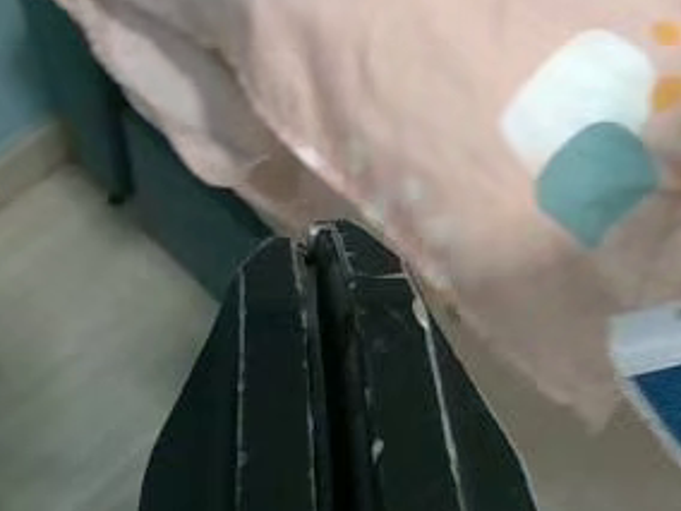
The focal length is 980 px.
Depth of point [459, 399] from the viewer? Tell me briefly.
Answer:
In camera coordinates, point [459, 399] has a depth of 8 centimetres.
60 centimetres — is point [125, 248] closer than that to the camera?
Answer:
No.
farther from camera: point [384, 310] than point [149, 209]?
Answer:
No.
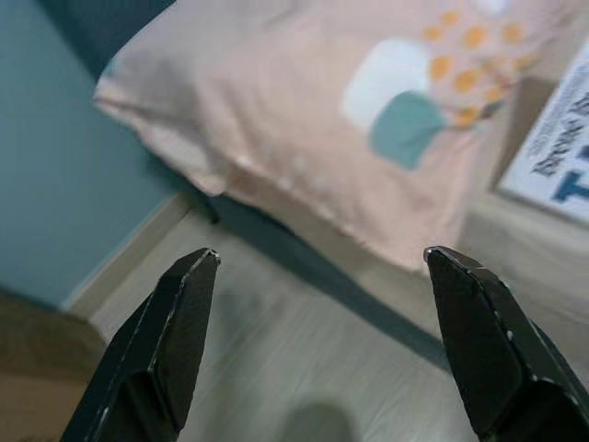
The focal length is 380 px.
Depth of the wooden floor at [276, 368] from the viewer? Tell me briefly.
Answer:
In camera coordinates, the wooden floor at [276, 368] has a depth of 67 centimetres.
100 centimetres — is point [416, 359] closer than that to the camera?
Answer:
Yes.
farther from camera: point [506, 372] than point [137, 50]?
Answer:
No.
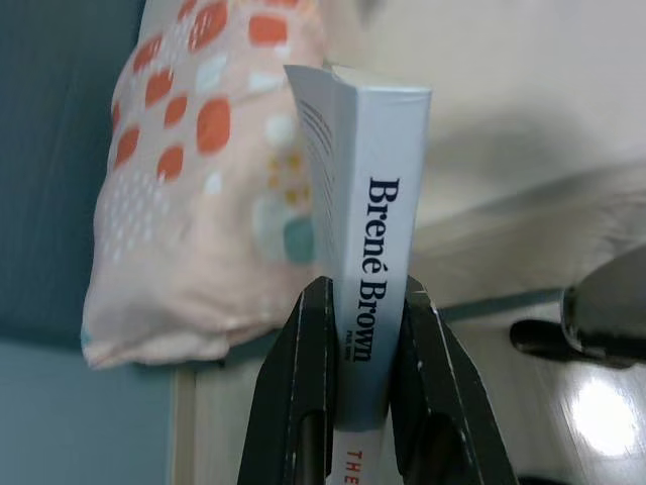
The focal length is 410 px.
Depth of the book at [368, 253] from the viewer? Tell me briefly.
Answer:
In camera coordinates, the book at [368, 253] has a depth of 7 centimetres.
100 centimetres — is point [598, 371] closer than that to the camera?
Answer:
Yes.
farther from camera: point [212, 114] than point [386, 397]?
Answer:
Yes.
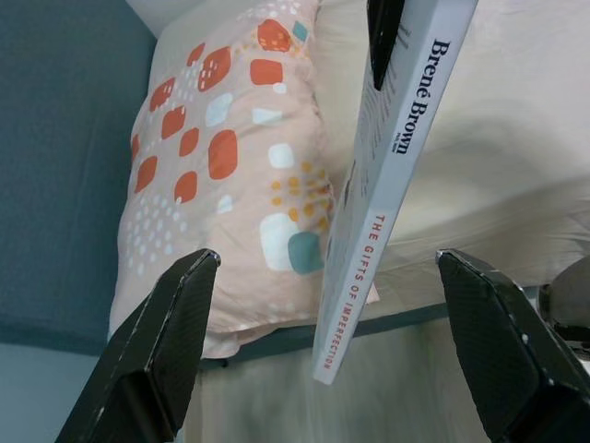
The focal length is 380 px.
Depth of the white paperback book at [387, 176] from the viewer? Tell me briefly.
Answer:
In camera coordinates, the white paperback book at [387, 176] has a depth of 13 centimetres.
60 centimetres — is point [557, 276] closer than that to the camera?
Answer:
Yes.
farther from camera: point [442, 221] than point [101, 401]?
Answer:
Yes.
